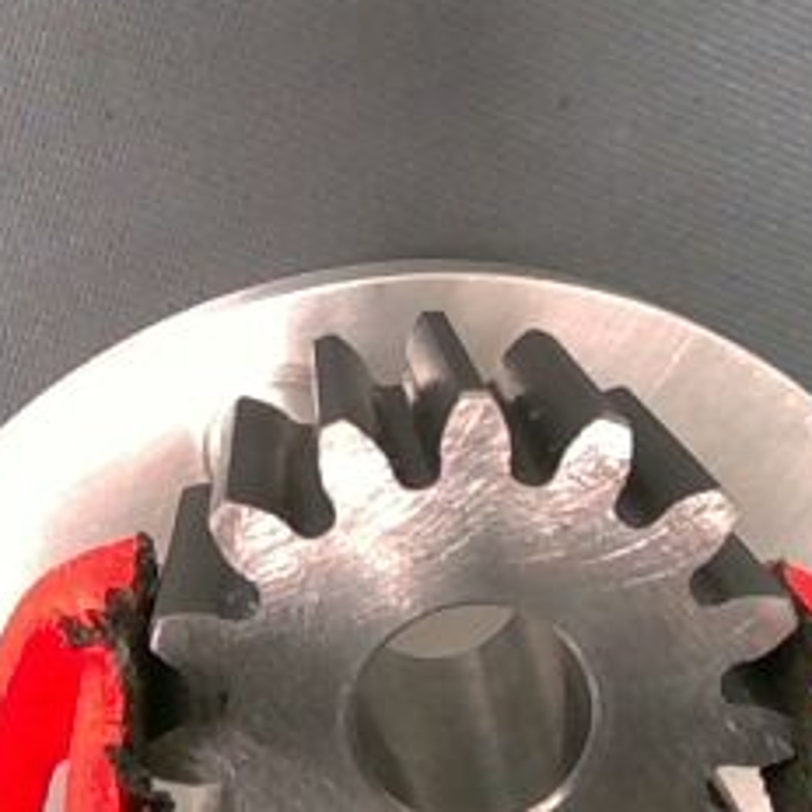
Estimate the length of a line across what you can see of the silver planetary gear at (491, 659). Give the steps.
Actual span ≈ 3.7 cm
Edges: (162, 659), (754, 659)
Span in pixels = 754 − 162 = 592 px
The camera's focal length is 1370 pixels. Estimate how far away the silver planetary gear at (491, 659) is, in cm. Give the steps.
Depth = focal length × actual span / span in pixels = 1370 × 3.7 / 592 = 8.6 cm
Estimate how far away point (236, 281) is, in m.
0.142
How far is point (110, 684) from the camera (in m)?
0.082
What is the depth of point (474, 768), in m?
0.091
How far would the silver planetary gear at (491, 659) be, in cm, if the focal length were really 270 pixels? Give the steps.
Depth = focal length × actual span / span in pixels = 270 × 3.7 / 592 = 1.7 cm
